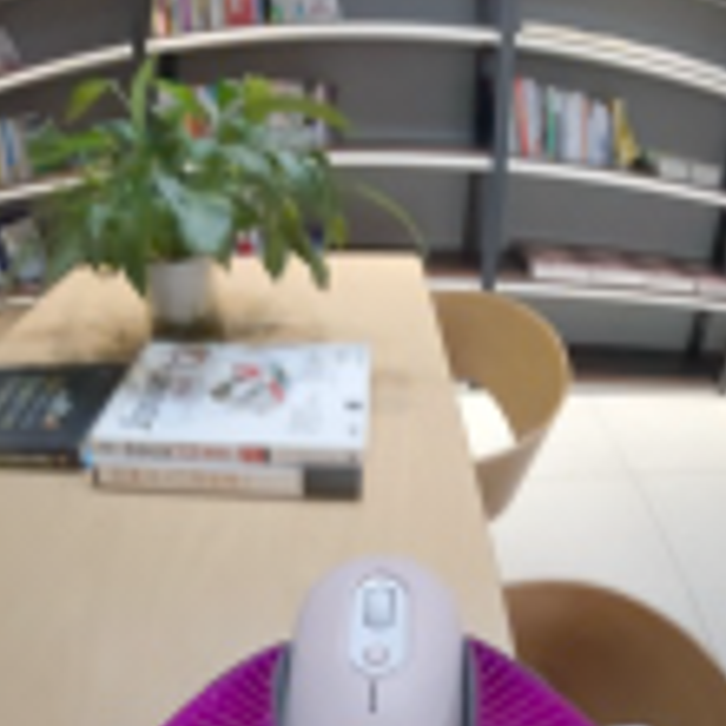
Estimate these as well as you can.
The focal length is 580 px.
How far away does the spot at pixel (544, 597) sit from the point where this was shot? 471 mm
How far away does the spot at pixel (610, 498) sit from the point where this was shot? 1637 mm
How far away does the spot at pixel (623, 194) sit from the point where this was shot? 2103 mm
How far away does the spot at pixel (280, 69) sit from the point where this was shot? 1866 mm
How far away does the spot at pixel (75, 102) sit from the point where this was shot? 669 mm
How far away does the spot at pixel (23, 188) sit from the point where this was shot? 1757 mm
